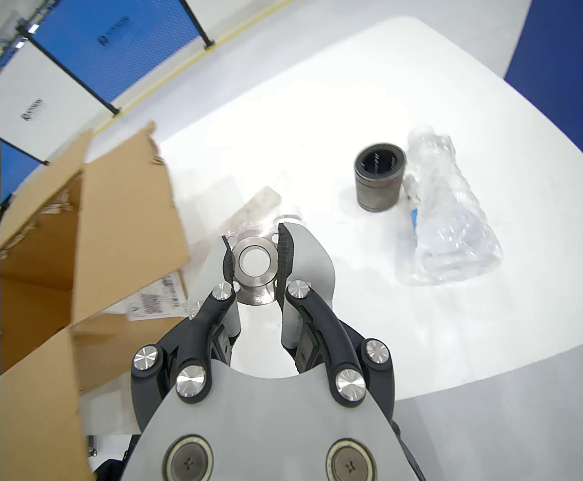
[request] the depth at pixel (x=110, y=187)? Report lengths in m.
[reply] Estimated at 0.254 m.
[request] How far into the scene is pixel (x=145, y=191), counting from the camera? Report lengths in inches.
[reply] 9.0 in or so.
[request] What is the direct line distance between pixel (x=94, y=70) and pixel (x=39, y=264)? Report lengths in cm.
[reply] About 295.1 cm apart.
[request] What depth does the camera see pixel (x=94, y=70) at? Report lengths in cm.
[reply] Maybe 219.6 cm.
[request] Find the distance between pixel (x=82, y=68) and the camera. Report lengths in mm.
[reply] Approximately 2154 mm.
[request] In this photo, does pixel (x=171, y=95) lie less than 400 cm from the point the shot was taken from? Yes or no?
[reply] yes
